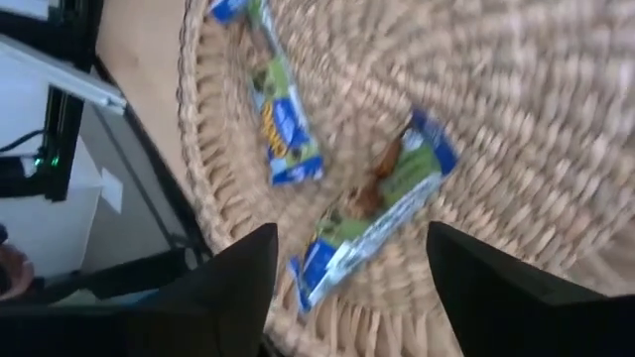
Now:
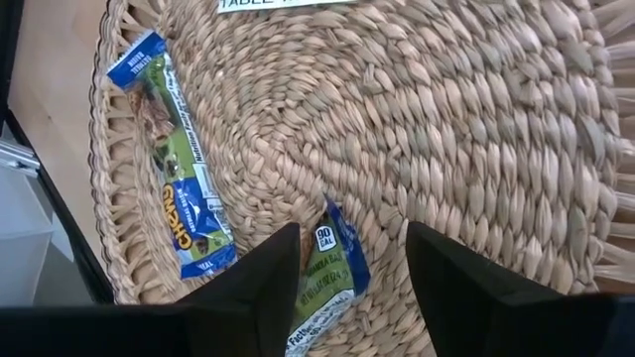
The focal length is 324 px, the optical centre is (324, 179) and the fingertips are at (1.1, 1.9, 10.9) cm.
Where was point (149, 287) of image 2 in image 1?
[231, 203]
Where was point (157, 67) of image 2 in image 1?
[255, 3]
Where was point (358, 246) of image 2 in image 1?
[443, 143]
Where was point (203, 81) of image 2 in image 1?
[295, 17]
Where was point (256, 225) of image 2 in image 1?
[339, 141]
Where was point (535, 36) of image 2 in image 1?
out of view
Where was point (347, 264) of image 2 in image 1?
[435, 155]
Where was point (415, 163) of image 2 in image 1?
[496, 77]
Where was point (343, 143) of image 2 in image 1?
[430, 63]
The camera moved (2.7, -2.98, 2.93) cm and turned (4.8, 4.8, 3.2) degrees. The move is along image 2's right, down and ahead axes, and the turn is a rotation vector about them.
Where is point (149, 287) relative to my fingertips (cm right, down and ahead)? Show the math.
In image 1: (231, 203)
Lens distortion: small
Without the rotation = (231, 203) rotated by (-4.8, -4.8, -3.2) degrees = (202, 238)
Disparity in x = 202 - 149 = 53 px
Pixels from centre = 202 - 324 = -122 px
Depth = (focal length * move right - pixels from centre * move ahead) / disparity = (324 * 2.7 - (-122) * 2.93) / 53 = (874.8 - (-357.46)) / 53 = 1232.26 / 53 = 23.3 cm
Right of the camera ~ -12.8 cm
Down from the camera ~ 7.8 cm
Offset = (right, down, depth) - fingertips = (-12.8, 7.8, 23.3) - (1.1, 1.9, 10.9) = (-13.9, 5.9, 12.4) cm
Would closing now pinch that exact spot? no
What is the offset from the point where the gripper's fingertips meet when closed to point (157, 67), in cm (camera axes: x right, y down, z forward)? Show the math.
In image 1: (255, 3)
Lens distortion: small
Without the rotation = (255, 3) rotated by (-4.8, -4.8, -3.2) degrees = (221, 38)
Disparity in x = 221 - 157 = 64 px
Pixels from centre = 221 - 324 = -103 px
Depth = (focal length * move right - pixels from centre * move ahead) / disparity = (324 * 2.7 - (-103) * 2.93) / 64 = (874.8 - (-301.79)) / 64 = 1176.59 / 64 = 18.4 cm
Right of the camera = (x - centre x) * depth / focal length = (157 - 324) * 18.4 / 324 = -9.5 cm
Down from the camera = (y - centre y) * depth / focal length = (67 - 179) * 18.4 / 324 = -6.4 cm
Offset = (right, down, depth) - fingertips = (-9.5, -6.4, 18.4) - (1.1, 1.9, 10.9) = (-10.6, -8.3, 7.5) cm
Would closing now pinch that exact spot? no
